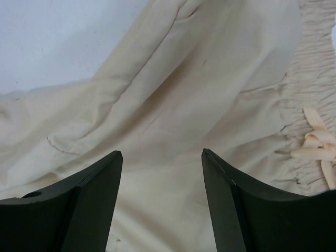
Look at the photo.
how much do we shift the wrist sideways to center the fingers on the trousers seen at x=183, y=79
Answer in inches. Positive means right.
0.9

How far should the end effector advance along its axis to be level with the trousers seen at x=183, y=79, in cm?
10.9

